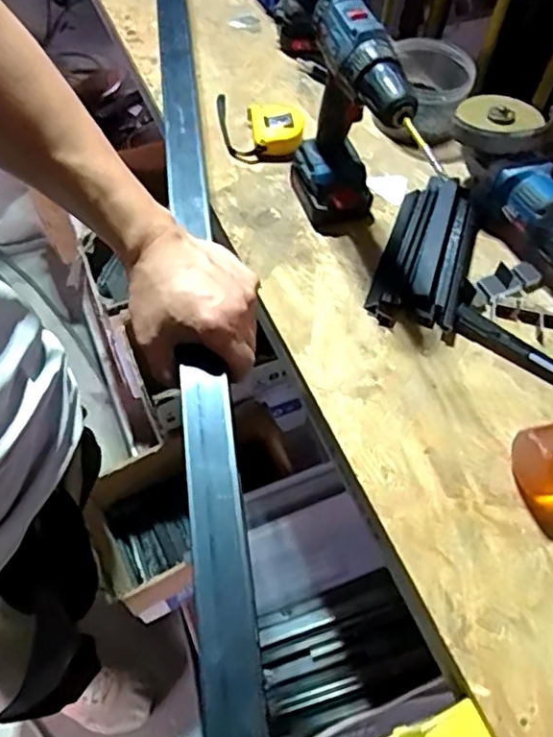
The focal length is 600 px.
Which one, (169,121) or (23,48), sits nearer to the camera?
(23,48)

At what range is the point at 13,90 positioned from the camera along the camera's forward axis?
1.334 feet

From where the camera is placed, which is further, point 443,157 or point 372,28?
point 443,157

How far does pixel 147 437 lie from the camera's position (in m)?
1.340

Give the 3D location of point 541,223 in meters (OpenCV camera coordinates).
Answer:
(0.272, -0.151, 0.606)

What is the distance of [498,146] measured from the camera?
2.025 feet

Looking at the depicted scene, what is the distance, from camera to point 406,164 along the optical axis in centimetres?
73.7

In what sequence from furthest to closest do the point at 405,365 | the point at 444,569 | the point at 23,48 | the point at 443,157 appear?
the point at 443,157
the point at 405,365
the point at 444,569
the point at 23,48

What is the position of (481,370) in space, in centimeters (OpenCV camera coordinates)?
(19.8, 0.0, 58.5)

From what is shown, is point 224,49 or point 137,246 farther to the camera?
point 224,49

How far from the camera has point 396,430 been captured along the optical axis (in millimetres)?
547

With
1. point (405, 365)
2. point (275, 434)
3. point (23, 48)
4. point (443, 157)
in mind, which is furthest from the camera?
point (275, 434)

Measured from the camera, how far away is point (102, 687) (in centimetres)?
119.0

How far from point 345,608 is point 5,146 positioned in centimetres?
69.9

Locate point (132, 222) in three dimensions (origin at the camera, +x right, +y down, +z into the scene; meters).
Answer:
(-0.107, -0.110, 0.443)

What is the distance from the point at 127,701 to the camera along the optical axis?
46.86 inches

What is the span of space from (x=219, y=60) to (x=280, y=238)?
37.0 centimetres

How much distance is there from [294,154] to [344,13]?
0.192 metres

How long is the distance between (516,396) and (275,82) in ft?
1.766

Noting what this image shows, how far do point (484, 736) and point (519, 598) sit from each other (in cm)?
9.9

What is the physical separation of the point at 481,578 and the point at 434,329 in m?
0.233

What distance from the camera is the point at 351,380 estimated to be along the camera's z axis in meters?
0.569

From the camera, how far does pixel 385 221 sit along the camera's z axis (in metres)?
0.686
